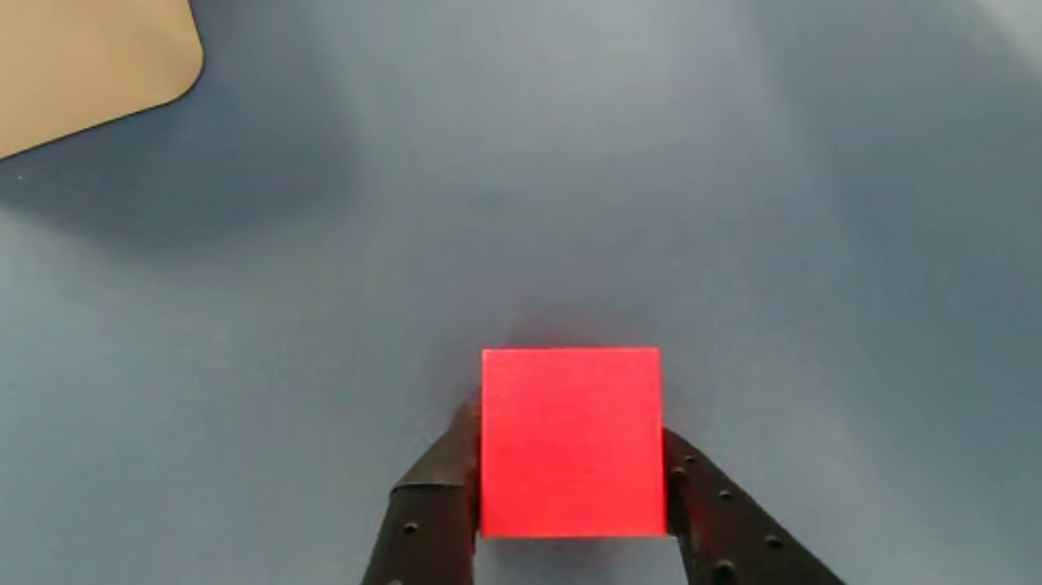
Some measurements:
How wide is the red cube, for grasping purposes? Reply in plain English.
Looks like 3.3cm.
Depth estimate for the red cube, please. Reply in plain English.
It's about 13.3cm away.
